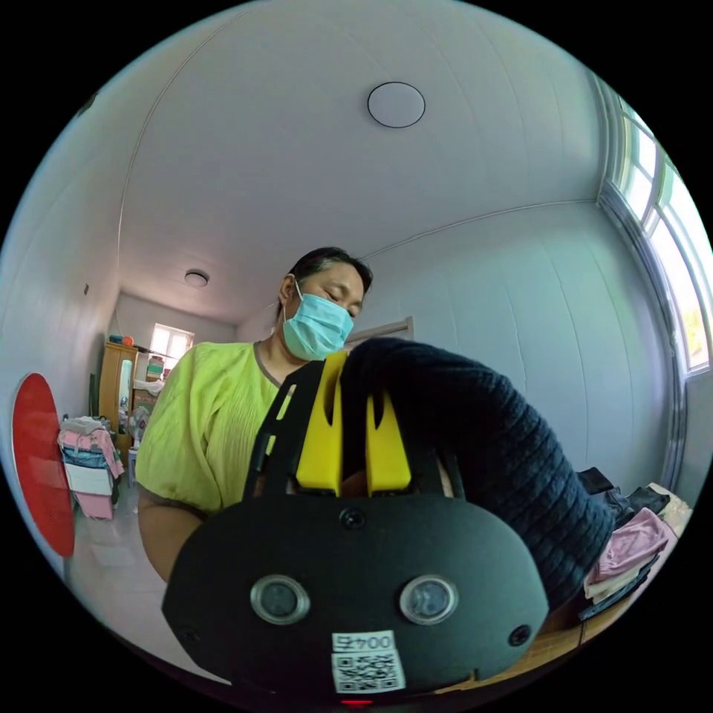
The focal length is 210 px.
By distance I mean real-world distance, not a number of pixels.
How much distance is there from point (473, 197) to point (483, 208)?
0.619 ft

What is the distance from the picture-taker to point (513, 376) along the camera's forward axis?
1.39 meters

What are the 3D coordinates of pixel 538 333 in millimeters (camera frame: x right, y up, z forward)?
(1459, 238, 1303)

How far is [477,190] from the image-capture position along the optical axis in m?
1.46

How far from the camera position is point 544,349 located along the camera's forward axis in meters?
1.26

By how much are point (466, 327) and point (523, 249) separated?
100.5cm

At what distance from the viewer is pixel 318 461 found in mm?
64

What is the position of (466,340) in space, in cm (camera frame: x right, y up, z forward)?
(96.8, 19.5, 170.3)

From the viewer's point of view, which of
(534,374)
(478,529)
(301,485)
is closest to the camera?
(478,529)

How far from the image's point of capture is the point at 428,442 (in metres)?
0.07

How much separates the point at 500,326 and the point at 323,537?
1959 millimetres

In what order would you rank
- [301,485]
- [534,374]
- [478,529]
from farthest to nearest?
[534,374] > [301,485] > [478,529]

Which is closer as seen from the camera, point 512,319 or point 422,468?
point 422,468

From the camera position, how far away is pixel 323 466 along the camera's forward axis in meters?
0.06

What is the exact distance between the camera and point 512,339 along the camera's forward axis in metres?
1.44

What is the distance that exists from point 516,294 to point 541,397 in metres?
0.90

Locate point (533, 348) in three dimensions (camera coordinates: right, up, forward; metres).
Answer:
(1.406, 0.110, 1.314)

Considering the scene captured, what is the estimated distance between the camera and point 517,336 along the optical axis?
1418 mm

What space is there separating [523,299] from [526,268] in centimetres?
33.5

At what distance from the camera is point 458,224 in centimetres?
189.9

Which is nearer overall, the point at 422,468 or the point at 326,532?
the point at 326,532

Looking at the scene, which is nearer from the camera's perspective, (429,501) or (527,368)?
(429,501)

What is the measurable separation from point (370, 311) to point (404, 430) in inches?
98.35
